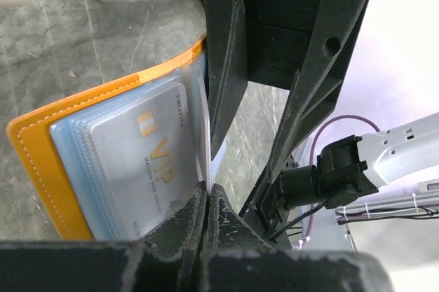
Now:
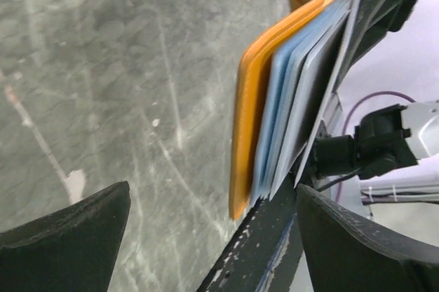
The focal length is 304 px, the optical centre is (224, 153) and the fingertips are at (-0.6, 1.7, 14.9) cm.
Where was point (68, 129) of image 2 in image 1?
[6, 216]
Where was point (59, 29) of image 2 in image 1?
out of view
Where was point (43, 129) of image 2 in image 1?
out of view
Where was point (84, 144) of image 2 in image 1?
[25, 228]
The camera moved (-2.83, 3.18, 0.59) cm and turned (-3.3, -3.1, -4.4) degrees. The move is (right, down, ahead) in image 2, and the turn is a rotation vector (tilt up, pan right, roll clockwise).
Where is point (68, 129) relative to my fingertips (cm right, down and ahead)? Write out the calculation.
In image 1: (6, 216)
Lens distortion: small
Corrected for the turn = (6, 216) rotated by (3.3, 3.1, 4.4) degrees = (28, 181)
Shift in y = 181 − 129 = 52 px
Pixels from centre = 181 − 153 = 28 px
Depth = (focal length × move down − pixels from centre × move ahead) / shift = (304 × 3.18 − 28 × 0.59) / 52 = (966.72 − 16.52) / 52 = 950.2 / 52 = 18.3 cm
Right of the camera = (x − centre x) × depth / focal length = (68 − 224) × 18.3 / 304 = -9.4 cm
Down from the camera = (y − centre y) × depth / focal length = (129 − 153) × 18.3 / 304 = -1.4 cm
From the fingertips = (right, down, depth) − fingertips = (-9.4, -1.4, 18.3) − (-0.6, 1.7, 14.9) = (-8.8, -3.1, 3.4) cm
Would closing now pinch that exact spot? no
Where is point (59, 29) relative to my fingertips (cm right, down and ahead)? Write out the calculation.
In image 1: out of view, so can't triangulate
Depth ≈ 18.4 cm
Right of the camera = (x − centre x) × depth / focal length = (59 − 224) × 18.4 / 304 = -10.0 cm
Down from the camera = (y − centre y) × depth / focal length = (29 − 153) × 18.4 / 304 = -7.5 cm
From the fingertips = (right, down, depth) − fingertips = (-10.0, -7.5, 18.4) − (-0.6, 1.7, 14.9) = (-9.4, -9.2, 3.5) cm
Would closing now pinch that exact spot? no
